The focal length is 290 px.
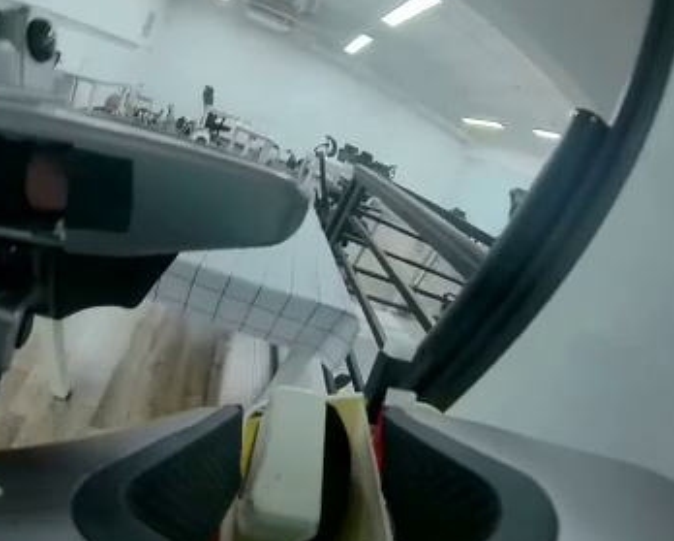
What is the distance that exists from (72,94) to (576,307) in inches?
227.96

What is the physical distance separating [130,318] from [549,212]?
157.5 centimetres

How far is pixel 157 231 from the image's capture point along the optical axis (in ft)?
0.23

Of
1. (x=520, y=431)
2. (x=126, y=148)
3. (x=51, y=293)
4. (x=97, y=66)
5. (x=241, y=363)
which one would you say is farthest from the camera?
(x=97, y=66)

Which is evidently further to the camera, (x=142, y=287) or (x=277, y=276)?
(x=277, y=276)

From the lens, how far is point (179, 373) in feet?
3.69

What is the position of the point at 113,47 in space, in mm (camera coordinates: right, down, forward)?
(-3677, -3765, 3342)

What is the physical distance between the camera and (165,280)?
56.5cm

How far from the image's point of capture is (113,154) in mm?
56

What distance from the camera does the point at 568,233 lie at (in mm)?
117

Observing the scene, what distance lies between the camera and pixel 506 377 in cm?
12.8

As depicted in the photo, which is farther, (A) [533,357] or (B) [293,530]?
(A) [533,357]

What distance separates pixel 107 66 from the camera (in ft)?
11.38

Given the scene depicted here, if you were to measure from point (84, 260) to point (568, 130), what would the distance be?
22.1 centimetres

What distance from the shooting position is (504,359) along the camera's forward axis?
0.435 feet

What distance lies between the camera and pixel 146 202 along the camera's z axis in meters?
0.07

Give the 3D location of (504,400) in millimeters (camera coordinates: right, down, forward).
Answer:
(81, 62, 125)

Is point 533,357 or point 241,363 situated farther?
point 241,363

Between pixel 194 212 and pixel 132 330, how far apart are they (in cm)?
145.8

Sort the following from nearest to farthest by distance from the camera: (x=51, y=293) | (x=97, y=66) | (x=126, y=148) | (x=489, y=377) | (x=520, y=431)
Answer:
(x=126, y=148)
(x=51, y=293)
(x=520, y=431)
(x=489, y=377)
(x=97, y=66)

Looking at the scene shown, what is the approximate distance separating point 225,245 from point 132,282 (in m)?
0.06

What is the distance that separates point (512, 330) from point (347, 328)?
1.963ft

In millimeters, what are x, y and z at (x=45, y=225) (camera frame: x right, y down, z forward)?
(-76, -12, 55)
